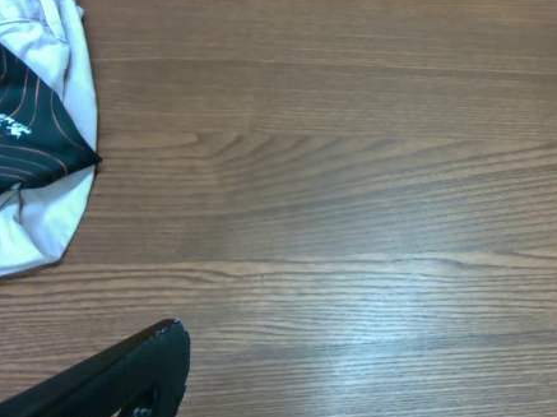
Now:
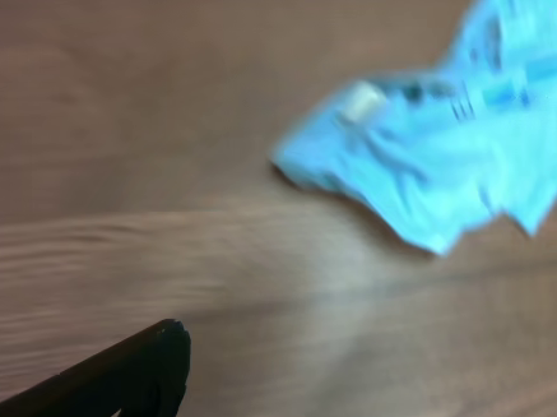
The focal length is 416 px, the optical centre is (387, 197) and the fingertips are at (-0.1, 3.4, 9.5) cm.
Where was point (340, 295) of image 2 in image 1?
[390, 343]
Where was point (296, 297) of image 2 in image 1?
[351, 342]
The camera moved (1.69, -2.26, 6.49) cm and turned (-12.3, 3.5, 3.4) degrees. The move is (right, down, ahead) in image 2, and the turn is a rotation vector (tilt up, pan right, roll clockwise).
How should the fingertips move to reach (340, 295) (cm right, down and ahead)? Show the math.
Same point in image 1: (390, 343)
Lens distortion: small
Corrected for the turn = (390, 343) rotated by (12.3, -3.5, -3.4) degrees = (371, 249)
Shift in y = 249 - 295 = -46 px
Pixels from centre = 249 - 197 = 52 px
Depth = (focal length × move down - pixels from centre × move ahead) / shift = (416 × (-2.26) - 52 × 6.49) / (-46) = (-940.16 - 337.48) / (-46) = -1277.64 / (-46) = 27.8 cm
Right of the camera = (x - centre x) × depth / focal length = (340 - 387) × 27.8 / 416 = -3.1 cm
Down from the camera = (y - centre y) × depth / focal length = (295 - 197) × 27.8 / 416 = 6.5 cm
Offset = (right, down, depth) - fingertips = (-3.1, 6.5, 27.8) - (-0.1, 3.4, 9.5) = (-3.0, 3.1, 18.3) cm
Between the fingers? no
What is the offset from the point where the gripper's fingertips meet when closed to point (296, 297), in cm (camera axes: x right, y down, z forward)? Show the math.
Same point in image 1: (351, 342)
Lens distortion: small
Corrected for the turn = (351, 342) rotated by (12.3, -3.5, -3.4) degrees = (333, 251)
Shift in y = 251 - 297 = -46 px
Pixels from centre = 251 - 197 = 54 px
Depth = (focal length × move down - pixels from centre × move ahead) / shift = (416 × (-2.26) - 54 × 6.49) / (-46) = (-940.16 - 350.46) / (-46) = -1290.62 / (-46) = 28.1 cm
Right of the camera = (x - centre x) × depth / focal length = (296 - 387) × 28.1 / 416 = -6.1 cm
Down from the camera = (y - centre y) × depth / focal length = (297 - 197) × 28.1 / 416 = 6.8 cm
Offset = (right, down, depth) - fingertips = (-6.1, 6.8, 28.1) - (-0.1, 3.4, 9.5) = (-6.0, 3.4, 18.6) cm
Between the fingers? no
